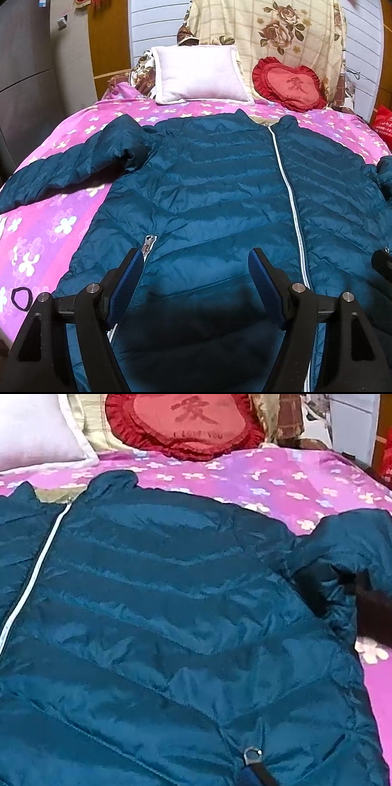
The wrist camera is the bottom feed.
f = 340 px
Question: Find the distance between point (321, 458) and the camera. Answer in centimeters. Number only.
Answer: 96.7

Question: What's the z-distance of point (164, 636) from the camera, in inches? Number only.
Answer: 11.0

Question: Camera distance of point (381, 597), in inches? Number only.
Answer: 12.5

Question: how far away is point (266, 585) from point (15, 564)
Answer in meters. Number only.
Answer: 0.275

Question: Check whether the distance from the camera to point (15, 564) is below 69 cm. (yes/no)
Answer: Yes.

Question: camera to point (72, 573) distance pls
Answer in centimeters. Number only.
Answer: 34.6

